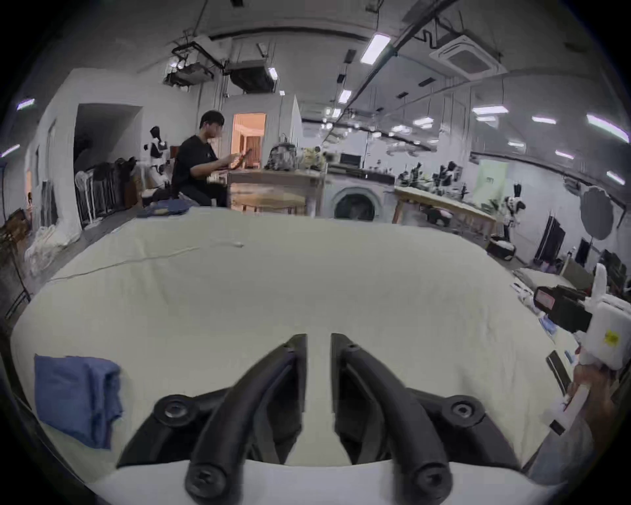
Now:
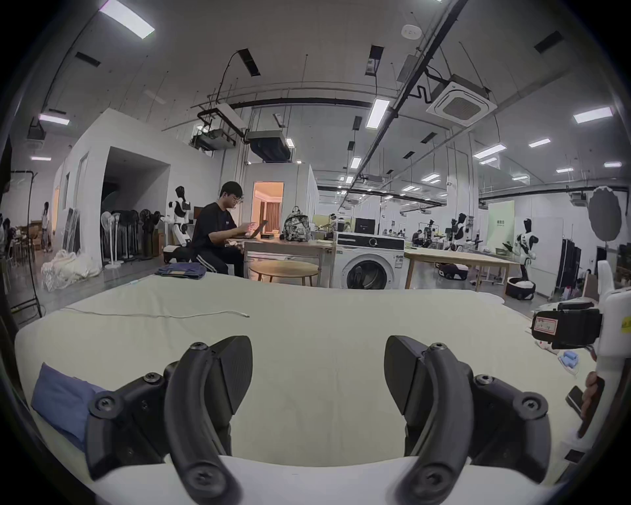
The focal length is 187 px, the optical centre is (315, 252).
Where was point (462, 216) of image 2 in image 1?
[452, 165]
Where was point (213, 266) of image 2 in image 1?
[196, 201]
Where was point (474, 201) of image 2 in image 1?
[466, 153]
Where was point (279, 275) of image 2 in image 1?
[264, 206]
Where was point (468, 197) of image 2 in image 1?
[459, 148]
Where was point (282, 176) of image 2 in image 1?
[265, 107]
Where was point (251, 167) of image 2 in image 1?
[230, 99]
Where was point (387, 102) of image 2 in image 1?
[388, 39]
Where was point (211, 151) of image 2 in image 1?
[186, 86]
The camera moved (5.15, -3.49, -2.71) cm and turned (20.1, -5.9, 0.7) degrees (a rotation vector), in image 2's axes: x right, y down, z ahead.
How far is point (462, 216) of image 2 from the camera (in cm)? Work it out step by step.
In image 1: (452, 165)
Lens distortion: too large to triangulate
Estimated depth ≈ 344.8 cm
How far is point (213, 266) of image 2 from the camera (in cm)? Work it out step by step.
In image 1: (196, 201)
Lens distortion: too large to triangulate
Estimated depth ≈ 139.3 cm
